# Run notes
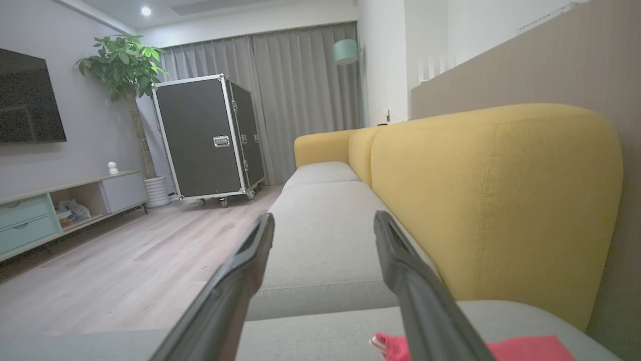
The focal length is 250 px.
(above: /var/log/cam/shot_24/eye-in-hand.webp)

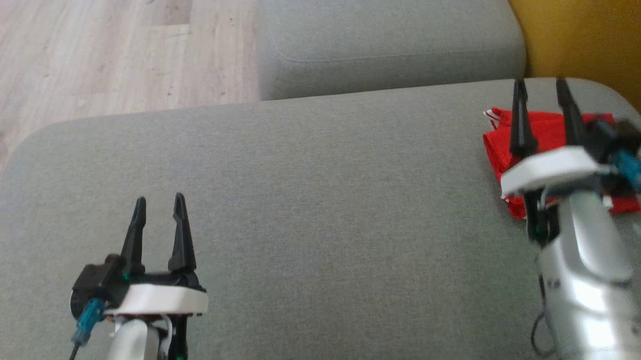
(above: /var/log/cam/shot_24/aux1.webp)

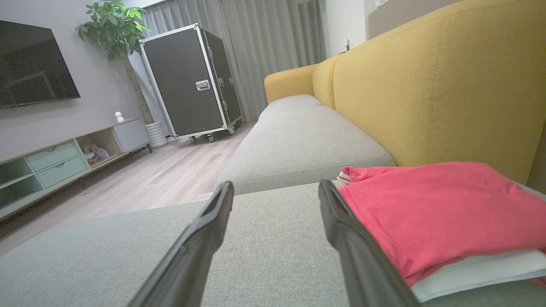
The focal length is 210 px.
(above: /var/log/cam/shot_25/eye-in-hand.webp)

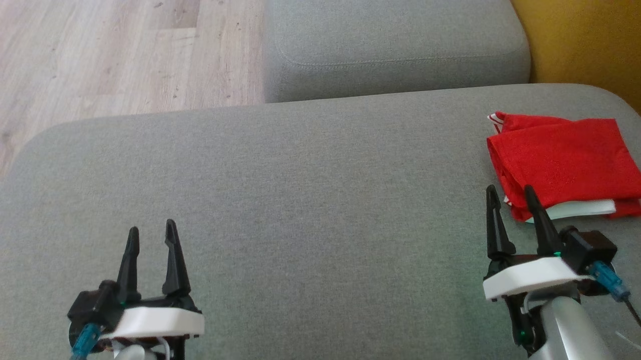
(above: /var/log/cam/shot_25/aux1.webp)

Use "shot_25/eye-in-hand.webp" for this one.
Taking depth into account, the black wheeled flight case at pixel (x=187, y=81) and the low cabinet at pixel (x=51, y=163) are 1.52m apart.
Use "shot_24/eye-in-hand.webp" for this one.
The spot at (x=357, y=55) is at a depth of 2.89m.
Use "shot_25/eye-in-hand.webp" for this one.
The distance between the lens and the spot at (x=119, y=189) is 1.77m.
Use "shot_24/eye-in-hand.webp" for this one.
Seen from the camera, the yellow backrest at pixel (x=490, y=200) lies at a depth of 0.46m.
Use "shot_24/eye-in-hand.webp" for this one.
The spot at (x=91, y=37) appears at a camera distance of 2.48m.
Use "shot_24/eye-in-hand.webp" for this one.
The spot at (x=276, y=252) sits 0.67m from the camera.
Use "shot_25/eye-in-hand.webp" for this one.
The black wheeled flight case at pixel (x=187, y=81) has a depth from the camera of 2.45m.
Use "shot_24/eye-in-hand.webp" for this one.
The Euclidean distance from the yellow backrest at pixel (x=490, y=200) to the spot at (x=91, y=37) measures 3.84m.
